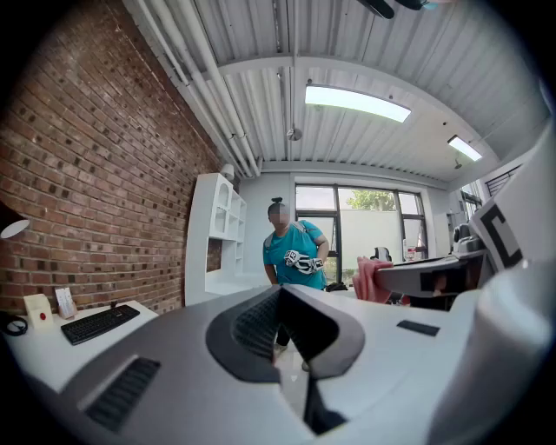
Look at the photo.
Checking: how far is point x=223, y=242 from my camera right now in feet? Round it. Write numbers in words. six feet
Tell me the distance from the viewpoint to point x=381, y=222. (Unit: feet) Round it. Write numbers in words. nine feet
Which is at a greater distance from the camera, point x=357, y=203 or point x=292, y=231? point x=357, y=203
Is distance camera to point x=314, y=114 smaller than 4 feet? nope
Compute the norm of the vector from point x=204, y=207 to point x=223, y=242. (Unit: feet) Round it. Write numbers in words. three feet
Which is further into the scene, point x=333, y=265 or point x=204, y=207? point x=333, y=265
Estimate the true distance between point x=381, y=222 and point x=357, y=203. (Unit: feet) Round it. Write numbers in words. three feet
